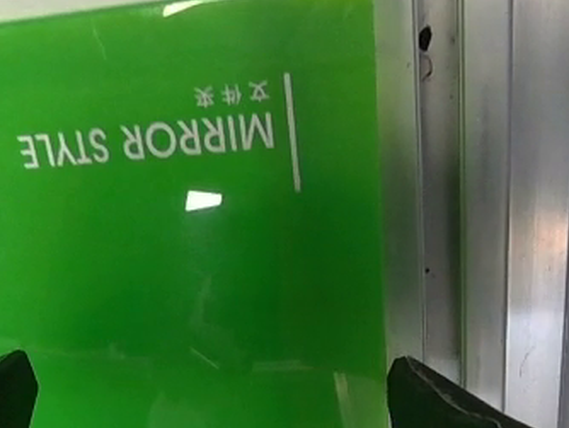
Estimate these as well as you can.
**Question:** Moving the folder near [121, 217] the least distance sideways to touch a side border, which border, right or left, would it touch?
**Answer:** left

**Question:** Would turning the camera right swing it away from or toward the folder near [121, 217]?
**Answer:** away from

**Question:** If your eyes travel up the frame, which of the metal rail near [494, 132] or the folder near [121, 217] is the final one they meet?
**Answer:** the metal rail

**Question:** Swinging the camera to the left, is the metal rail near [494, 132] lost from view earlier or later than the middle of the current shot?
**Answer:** earlier

